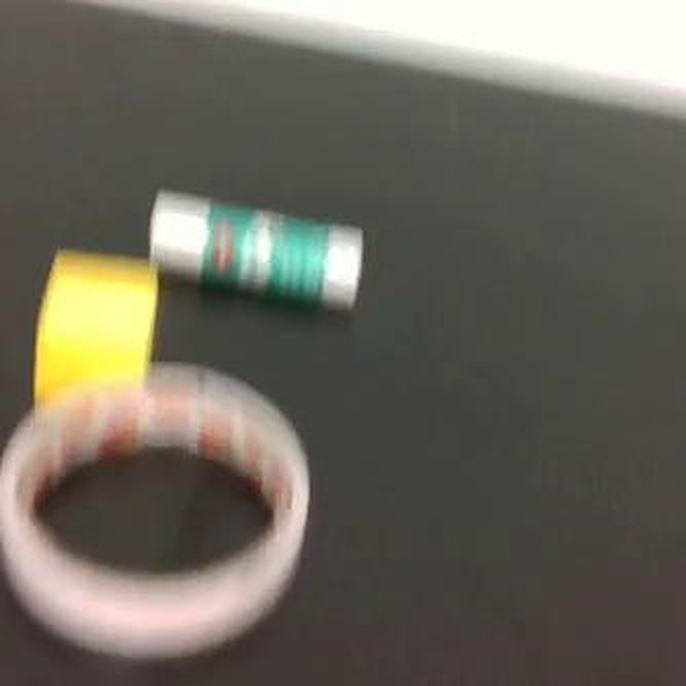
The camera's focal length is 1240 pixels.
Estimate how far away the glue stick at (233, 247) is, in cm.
49.5
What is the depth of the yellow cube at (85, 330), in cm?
39.6
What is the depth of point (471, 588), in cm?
39.9
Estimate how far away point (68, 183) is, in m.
0.531
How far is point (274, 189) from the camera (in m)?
0.554
